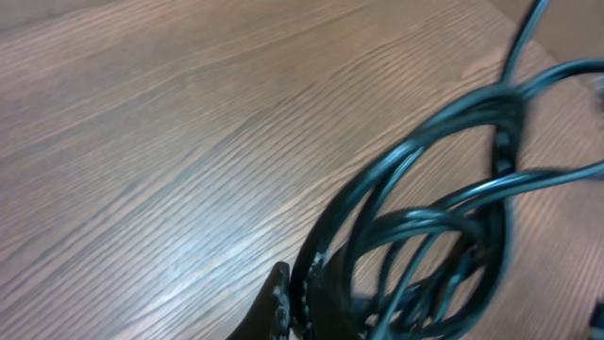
[request] What's the distance to pixel column 175, row 212 from the camera position?
A. 32.9cm B. 17.8cm
[reply] A.
[request] pixel column 351, row 132 or pixel column 68, row 281 nearer to camera
A. pixel column 68, row 281 B. pixel column 351, row 132
[reply] A.
[request] In terms of distance from the camera, does pixel column 260, row 245 exceed pixel column 379, row 45?
A. Yes B. No
[reply] B.
[request] What's the depth of pixel column 25, row 208 in this frame?
A. 18.6cm B. 29.8cm
[reply] B.
[request] Need depth of pixel column 92, row 300 from the camera.
A. 28.1cm B. 13.4cm C. 6.4cm D. 58.7cm
[reply] A.
[request] Find the distance between pixel column 25, row 208 and pixel column 68, row 281.
A. 8.7cm B. 1.9cm C. 0.9cm D. 4.1cm
[reply] A.
[request] Give the 3D distance separating pixel column 92, row 300 and pixel column 175, row 212.
A. 10.6cm B. 22.4cm
[reply] A.
[request] Not the pixel distance, the real one: how far is pixel column 351, row 132 from pixel column 260, row 245?
A. 11.9cm B. 19.8cm C. 33.1cm D. 7.1cm
[reply] B.
